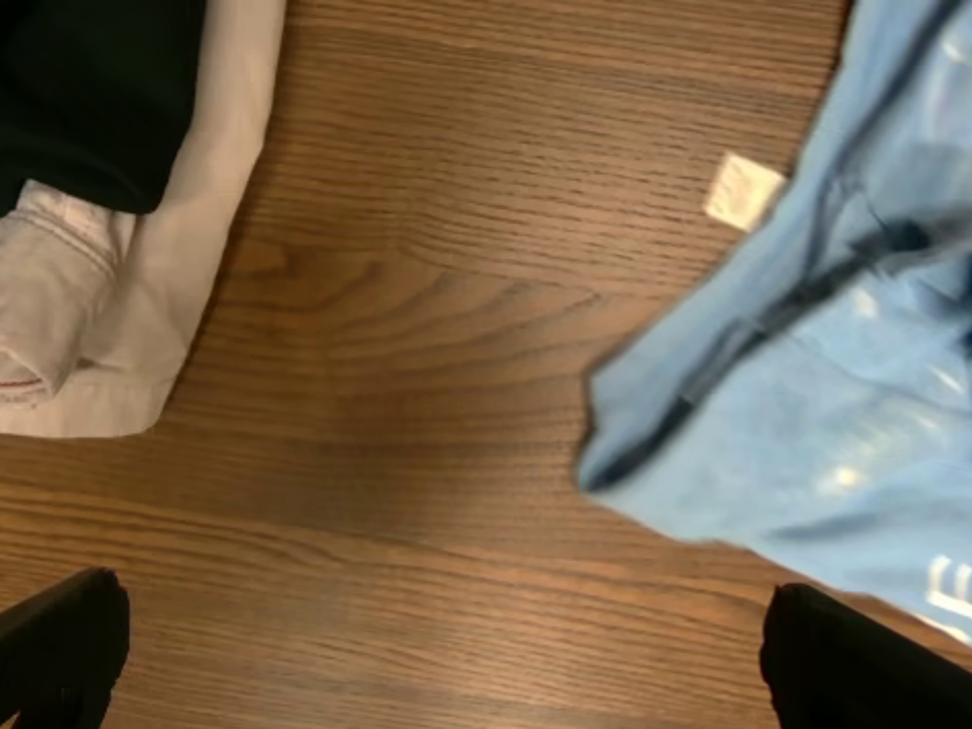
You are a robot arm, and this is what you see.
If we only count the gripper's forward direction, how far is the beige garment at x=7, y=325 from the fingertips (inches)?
Looks like 3.7 in.
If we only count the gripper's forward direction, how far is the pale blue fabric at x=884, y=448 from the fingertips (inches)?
Looks like 6.9 in.
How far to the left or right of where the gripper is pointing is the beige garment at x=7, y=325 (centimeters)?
11.9 cm left to line up with the beige garment at x=7, y=325.
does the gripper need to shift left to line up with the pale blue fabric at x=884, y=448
no
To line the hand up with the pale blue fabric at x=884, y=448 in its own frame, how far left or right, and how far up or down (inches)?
In the gripper's own frame, pointing the fingers straight at the pale blue fabric at x=884, y=448 calls for a shift of 7.5 in right and 3.4 in down.
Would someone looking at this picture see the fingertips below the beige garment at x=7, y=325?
Yes.
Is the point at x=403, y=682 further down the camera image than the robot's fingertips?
Yes.
